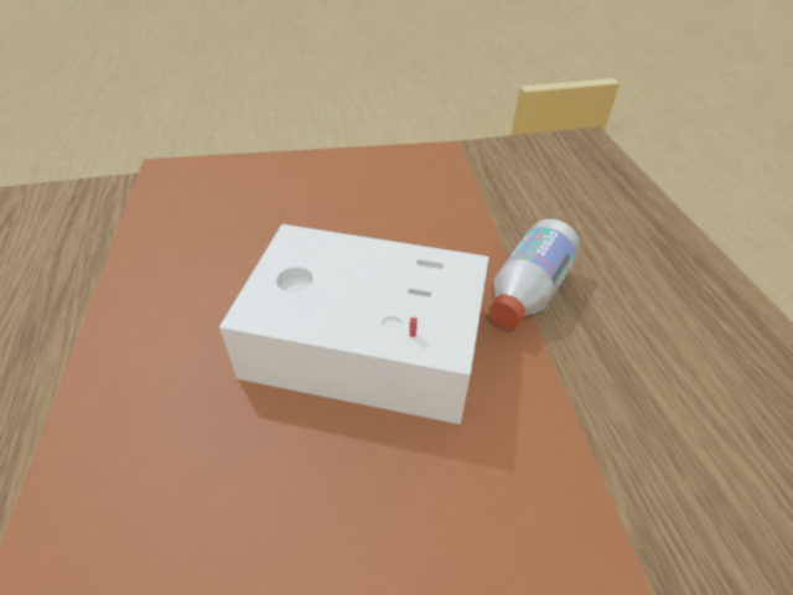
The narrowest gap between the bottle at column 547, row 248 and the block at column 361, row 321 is 0.009 metres.
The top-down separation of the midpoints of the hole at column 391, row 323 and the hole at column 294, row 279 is 0.096 metres.
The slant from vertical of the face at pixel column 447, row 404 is 0 degrees.
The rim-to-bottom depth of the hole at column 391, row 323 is 0.004 metres.
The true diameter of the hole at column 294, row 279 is 0.031 metres.
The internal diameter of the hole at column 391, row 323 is 0.016 metres.
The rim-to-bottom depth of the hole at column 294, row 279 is 0.013 metres.
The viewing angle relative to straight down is 44 degrees.
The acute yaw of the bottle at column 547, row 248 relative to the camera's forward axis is 32 degrees.
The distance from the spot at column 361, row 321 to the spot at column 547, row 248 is 0.202 metres.
